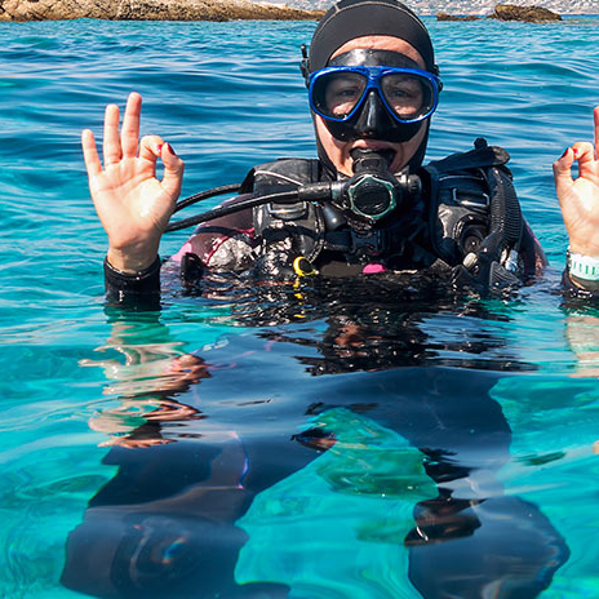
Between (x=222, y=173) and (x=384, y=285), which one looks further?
(x=222, y=173)

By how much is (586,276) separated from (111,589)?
206cm

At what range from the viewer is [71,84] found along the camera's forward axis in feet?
36.5

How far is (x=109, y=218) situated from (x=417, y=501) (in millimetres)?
1464

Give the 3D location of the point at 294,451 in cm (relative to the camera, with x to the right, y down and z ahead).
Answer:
(-1, 38, 237)

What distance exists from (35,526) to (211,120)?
7.30 meters

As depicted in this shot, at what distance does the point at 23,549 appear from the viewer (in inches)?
81.0

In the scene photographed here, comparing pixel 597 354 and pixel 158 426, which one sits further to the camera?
pixel 597 354

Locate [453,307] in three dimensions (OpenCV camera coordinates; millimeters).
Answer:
(568, 30, 3373)

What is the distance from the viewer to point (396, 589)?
1.84m

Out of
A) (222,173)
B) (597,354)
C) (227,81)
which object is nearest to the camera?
(597,354)

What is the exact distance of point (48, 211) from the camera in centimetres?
599

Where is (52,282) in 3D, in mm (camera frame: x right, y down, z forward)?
(-1176, -87, 4486)

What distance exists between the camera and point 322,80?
11.0ft

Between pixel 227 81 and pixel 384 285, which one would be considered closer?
pixel 384 285

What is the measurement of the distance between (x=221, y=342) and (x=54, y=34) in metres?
21.8

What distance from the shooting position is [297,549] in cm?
199

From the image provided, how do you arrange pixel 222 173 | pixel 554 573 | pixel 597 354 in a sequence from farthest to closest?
1. pixel 222 173
2. pixel 597 354
3. pixel 554 573

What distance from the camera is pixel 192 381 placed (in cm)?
284

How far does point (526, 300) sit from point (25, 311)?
208 centimetres

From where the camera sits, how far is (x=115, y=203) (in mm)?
3046

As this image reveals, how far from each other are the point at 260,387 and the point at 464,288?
1.04 m

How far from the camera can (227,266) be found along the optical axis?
12.0 feet
